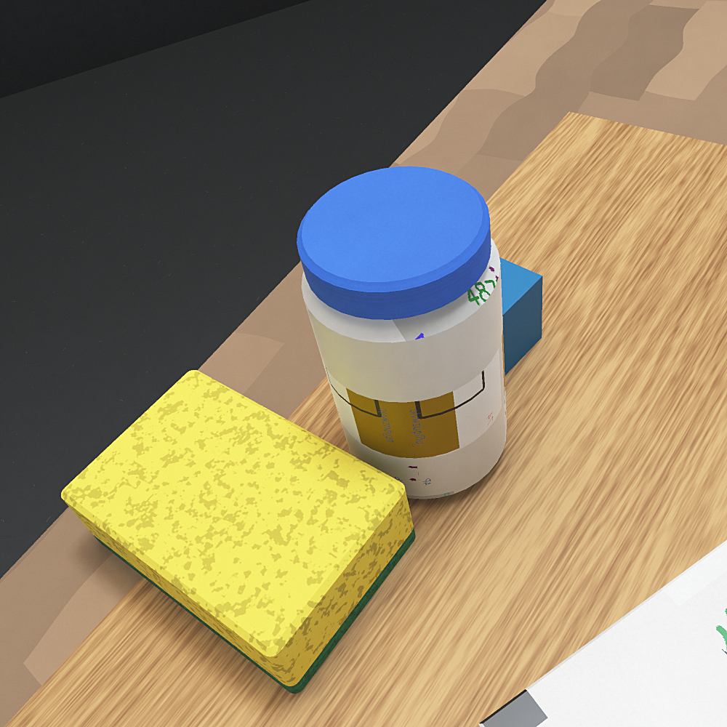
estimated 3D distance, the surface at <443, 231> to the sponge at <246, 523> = 0.118m
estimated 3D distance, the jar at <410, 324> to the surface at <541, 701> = 0.106m
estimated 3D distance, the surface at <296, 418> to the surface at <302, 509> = 0.078m
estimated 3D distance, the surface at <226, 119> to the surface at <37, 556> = 2.000m
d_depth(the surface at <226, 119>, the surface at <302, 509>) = 1.882m
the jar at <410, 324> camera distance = 0.226m
